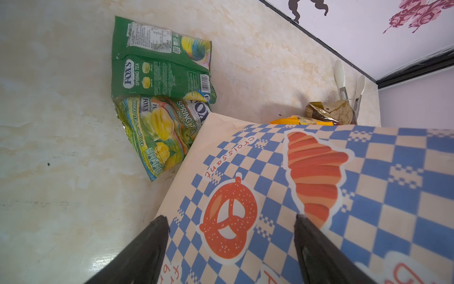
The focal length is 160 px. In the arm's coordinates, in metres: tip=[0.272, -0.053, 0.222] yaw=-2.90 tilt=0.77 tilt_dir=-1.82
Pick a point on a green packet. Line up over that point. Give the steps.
Green packet: at (159, 59)
Spot straight below the gripper: (194, 201)
Gap right in the image ≈ -0.046 m
Gap up in the image ≈ 0.201 m
Image right, in the arm's axes = (cos(yaw), sin(yaw)) = (cos(-2.90), sin(-2.90)) = (-0.971, -0.239)
Image up, in the arm's axes = (-sin(yaw), cos(yaw)) = (0.239, -0.971)
Move = gap right * image right + gap up * image up = -0.046 * (-0.971, -0.239) + 0.201 * (0.239, -0.971) = (0.093, -0.184) m
Goal = tip + move = (0.272, -0.053) + (0.093, -0.184) = (0.365, -0.237) m
Distance to move = sqrt(0.093^2 + (-0.184)^2) = 0.206 m
Already lined up (within 0.02 m)? 0.206 >= 0.02, so no
